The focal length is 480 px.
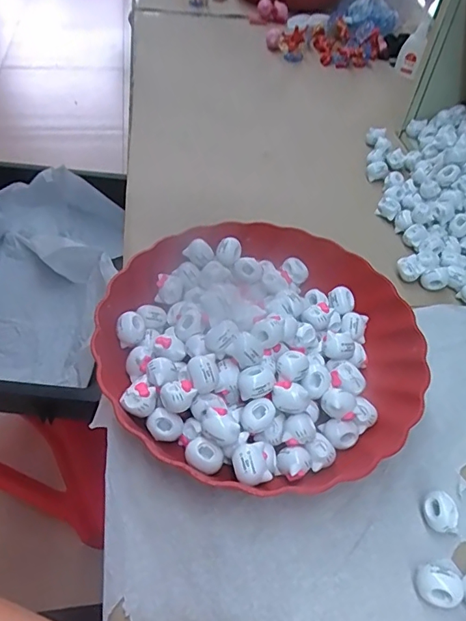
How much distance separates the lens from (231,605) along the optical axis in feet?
0.908

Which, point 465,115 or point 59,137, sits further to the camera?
point 59,137

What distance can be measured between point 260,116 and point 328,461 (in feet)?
1.668

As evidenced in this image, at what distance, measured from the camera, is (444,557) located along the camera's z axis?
0.309 metres

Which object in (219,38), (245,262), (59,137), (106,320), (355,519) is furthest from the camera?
(59,137)

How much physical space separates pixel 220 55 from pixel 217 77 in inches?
2.49

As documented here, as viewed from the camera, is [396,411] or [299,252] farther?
[299,252]

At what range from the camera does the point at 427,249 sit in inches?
19.26

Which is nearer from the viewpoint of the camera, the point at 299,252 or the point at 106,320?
the point at 106,320

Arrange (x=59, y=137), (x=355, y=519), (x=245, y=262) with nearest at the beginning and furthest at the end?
1. (x=355, y=519)
2. (x=245, y=262)
3. (x=59, y=137)

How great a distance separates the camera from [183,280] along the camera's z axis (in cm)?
41.5

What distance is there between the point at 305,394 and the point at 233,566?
0.379 feet

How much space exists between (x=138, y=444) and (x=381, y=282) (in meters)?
0.238

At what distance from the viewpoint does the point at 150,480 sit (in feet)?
1.042

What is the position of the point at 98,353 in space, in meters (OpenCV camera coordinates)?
(-0.094, 0.030, 0.332)

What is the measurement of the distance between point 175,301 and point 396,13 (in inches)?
32.86

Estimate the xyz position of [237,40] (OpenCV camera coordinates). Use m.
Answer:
(0.009, -0.483, 0.853)

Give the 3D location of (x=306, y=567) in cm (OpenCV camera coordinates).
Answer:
(4.6, 16.0, 29.5)

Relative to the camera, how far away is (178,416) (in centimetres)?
32.6

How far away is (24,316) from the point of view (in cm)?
72.5

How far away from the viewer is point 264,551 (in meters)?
0.298

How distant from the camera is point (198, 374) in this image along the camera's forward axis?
0.323m

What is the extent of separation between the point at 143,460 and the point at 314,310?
0.577 ft
